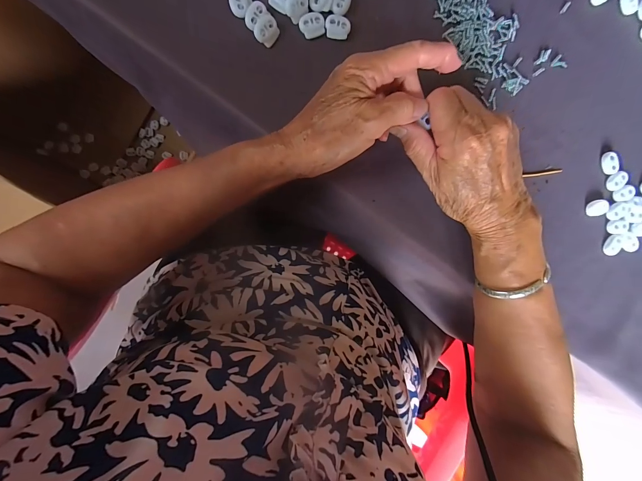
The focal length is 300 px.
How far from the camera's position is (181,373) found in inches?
6.96

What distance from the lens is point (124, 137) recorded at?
71.0cm

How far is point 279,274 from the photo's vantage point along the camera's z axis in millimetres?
291

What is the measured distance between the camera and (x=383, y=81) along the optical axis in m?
0.21

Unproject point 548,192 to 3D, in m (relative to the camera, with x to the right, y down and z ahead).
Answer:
(0.231, -0.049, 0.305)

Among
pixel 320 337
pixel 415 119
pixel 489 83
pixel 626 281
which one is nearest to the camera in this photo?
pixel 415 119

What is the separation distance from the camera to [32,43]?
571 millimetres

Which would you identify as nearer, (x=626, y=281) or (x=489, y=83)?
(x=489, y=83)

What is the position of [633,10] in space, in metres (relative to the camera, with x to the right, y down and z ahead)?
(0.308, -0.227, 0.296)

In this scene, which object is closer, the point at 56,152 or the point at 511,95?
the point at 511,95

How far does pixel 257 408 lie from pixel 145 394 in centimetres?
6.4

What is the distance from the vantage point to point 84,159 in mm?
724

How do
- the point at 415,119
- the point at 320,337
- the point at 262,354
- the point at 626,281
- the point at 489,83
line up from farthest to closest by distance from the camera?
the point at 626,281
the point at 489,83
the point at 320,337
the point at 415,119
the point at 262,354

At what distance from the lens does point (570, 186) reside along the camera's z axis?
307 millimetres

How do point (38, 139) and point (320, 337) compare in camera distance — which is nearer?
point (320, 337)

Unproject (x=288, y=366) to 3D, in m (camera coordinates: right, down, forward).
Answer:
(-0.023, 0.088, 0.206)

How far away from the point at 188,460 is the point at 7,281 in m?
0.17

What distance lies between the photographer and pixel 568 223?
0.31 meters

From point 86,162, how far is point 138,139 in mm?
139

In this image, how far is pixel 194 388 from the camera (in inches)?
6.76

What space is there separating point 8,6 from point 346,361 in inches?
31.60

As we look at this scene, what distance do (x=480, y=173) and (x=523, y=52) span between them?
16.5 cm
